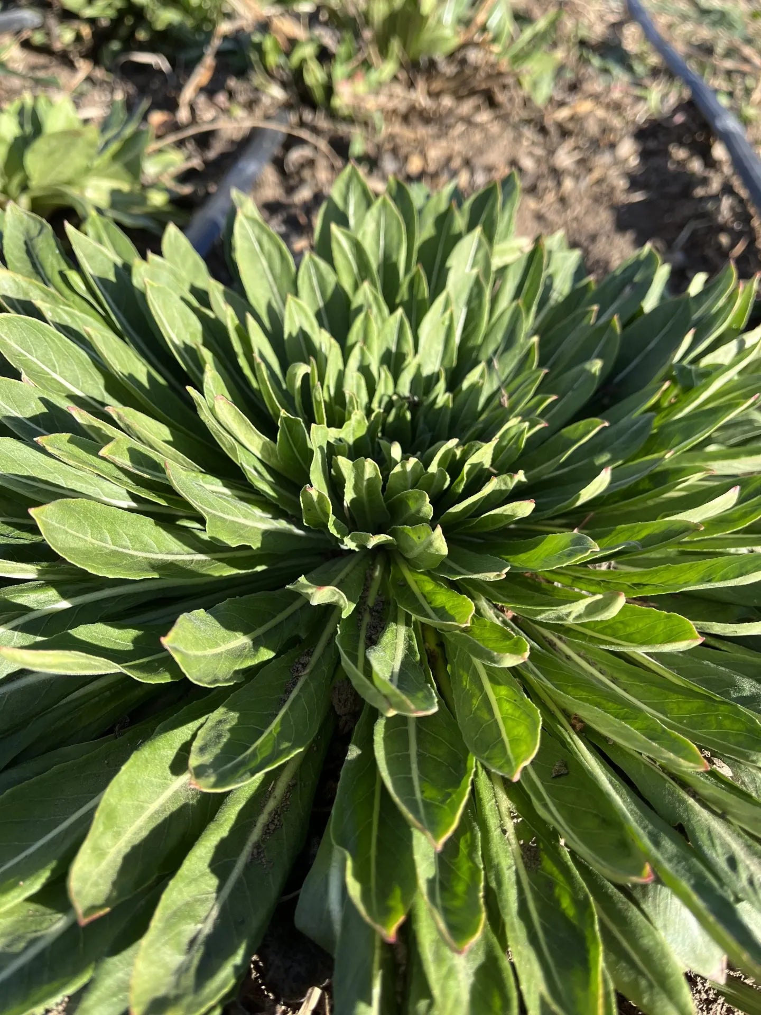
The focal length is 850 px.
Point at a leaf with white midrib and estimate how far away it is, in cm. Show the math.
Location: (133, 543)
Endpoints: (36, 520), (254, 568)
Size in the image = √((254 - 36)² + (568 - 520)²) = 223 px
Physical size ≈ 7.1 cm
Depth = focal length × physical size / size in the image = 850 × 7.1 / 223 = 27.1 cm
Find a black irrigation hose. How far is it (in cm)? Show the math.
Location: (232, 182)
Endpoints: (193, 245), (285, 113)
Size in the image = √((285 - 193)² + (245 - 113)²) = 161 px
Physical size ≈ 9.5 cm
Depth = focal length × physical size / size in the image = 850 × 9.5 / 161 = 50.2 cm
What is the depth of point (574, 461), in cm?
32.6
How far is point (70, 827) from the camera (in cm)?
25.2
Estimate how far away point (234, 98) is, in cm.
58.5
